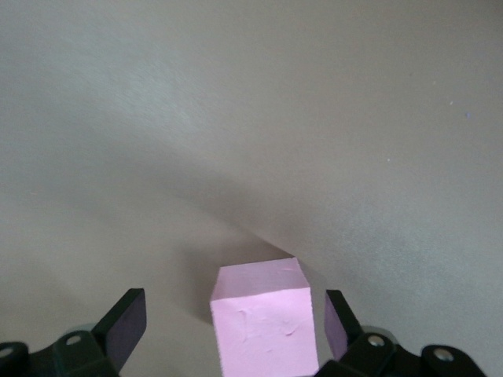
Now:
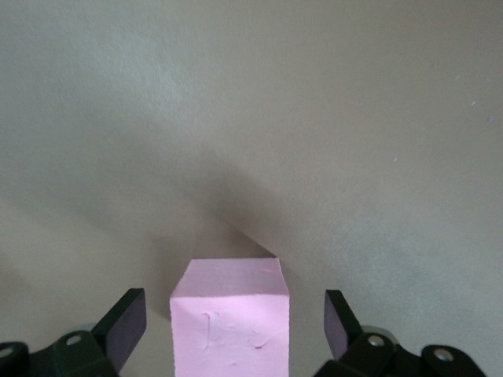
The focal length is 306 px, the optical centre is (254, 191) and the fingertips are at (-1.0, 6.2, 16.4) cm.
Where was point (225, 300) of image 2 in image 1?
[256, 298]
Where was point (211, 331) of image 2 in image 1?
[248, 325]
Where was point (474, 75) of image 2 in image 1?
[448, 79]
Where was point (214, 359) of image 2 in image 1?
[252, 348]
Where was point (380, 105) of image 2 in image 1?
[369, 114]
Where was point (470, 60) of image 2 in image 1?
[443, 66]
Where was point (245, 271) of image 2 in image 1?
[269, 271]
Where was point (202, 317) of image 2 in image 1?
[238, 314]
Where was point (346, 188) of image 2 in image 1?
[348, 189]
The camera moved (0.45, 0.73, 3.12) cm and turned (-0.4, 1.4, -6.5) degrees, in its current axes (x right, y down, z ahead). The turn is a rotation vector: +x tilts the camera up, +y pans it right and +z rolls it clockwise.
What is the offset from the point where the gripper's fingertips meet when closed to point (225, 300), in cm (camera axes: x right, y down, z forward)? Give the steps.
Match in image 1: (256, 298)
Lens distortion: small
With the camera's turn undone = (256, 298) rotated by (0.4, -1.4, 6.5) degrees = (237, 295)
Shift in x = 237 - 225 = 12 px
Pixels from centre = 237 - 254 = -17 px
Depth = (focal length * move right - pixels from centre * move ahead) / shift = (306 * 0.45 - (-17) * 3.12) / 12 = (137.7 - (-53.04)) / 12 = 190.74 / 12 = 15.9 cm
Right of the camera = (x - centre x) * depth / focal length = (225 - 254) * 15.9 / 306 = -1.5 cm
Down from the camera = (y - centre y) * depth / focal length = (300 - 191) * 15.9 / 306 = 5.7 cm
From the fingertips = (right, down, depth) - fingertips = (-1.5, 5.7, 15.9) - (-1.0, 6.2, 16.4) = (-0.5, -0.5, -0.5) cm
Between the fingers? yes
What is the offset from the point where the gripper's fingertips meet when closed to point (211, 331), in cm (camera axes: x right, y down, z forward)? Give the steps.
Match in image 1: (248, 325)
Lens distortion: small
With the camera's turn undone = (248, 325) rotated by (0.4, -1.4, 6.5) degrees = (226, 321)
Shift in x = 226 - 211 = 15 px
Pixels from centre = 226 - 254 = -28 px
Depth = (focal length * move right - pixels from centre * move ahead) / shift = (306 * 0.45 - (-28) * 3.12) / 15 = (137.7 - (-87.36)) / 15 = 225.06 / 15 = 15.0 cm
Right of the camera = (x - centre x) * depth / focal length = (211 - 254) * 15.0 / 306 = -2.1 cm
Down from the camera = (y - centre y) * depth / focal length = (331 - 191) * 15.0 / 306 = 6.9 cm
From the fingertips = (right, down, depth) - fingertips = (-2.1, 6.9, 15.0) - (-1.0, 6.2, 16.4) = (-1.1, 0.7, -1.4) cm
Between the fingers? yes
